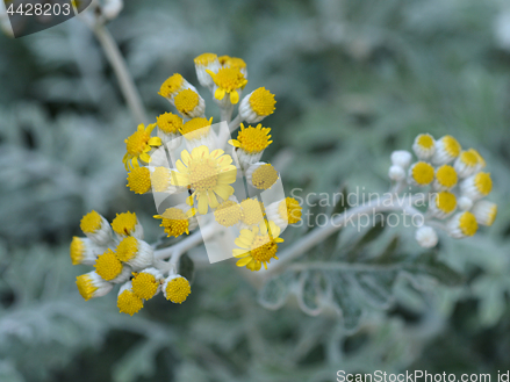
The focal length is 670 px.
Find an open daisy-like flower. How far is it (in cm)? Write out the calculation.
Position in the image: (206, 177)
Opposite edges: (186, 151), (218, 203)
Span in the image = √((218 - 186)² + (203 - 151)²) = 61 px
True span ≈ 1.2 cm
Distance = focal length · true span / span in the image = 670 · 1.2 / 61 = 13.2 cm
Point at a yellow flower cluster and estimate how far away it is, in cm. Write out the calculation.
Position in the image: (192, 179)
Opposite edges: (117, 304), (257, 88)
Span in the image = √((257 - 117)² + (304 - 88)²) = 257 px
True span ≈ 5.3 cm
Distance = focal length · true span / span in the image = 670 · 5.3 / 257 = 13.8 cm
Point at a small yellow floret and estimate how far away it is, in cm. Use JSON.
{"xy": [252, 138], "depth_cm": 13.8}
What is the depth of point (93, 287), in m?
0.140
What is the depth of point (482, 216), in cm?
16.0
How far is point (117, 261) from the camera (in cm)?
13.9
